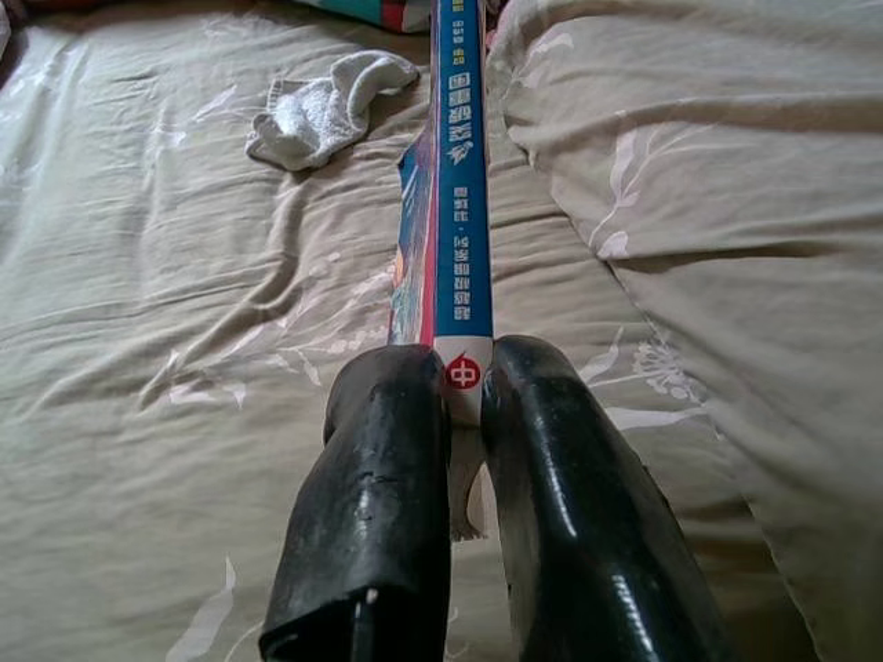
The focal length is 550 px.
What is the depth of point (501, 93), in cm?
56.7
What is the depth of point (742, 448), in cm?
30.2
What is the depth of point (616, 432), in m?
0.070
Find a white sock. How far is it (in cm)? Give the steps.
Position in the image: (323, 108)
Edges: (251, 158), (394, 55)
Span in the image = √((394 - 251)² + (158 - 55)²) = 176 px
Actual span ≈ 20.7 cm
Distance = focal length · actual span / span in the image = 550 · 20.7 / 176 = 64.7 cm
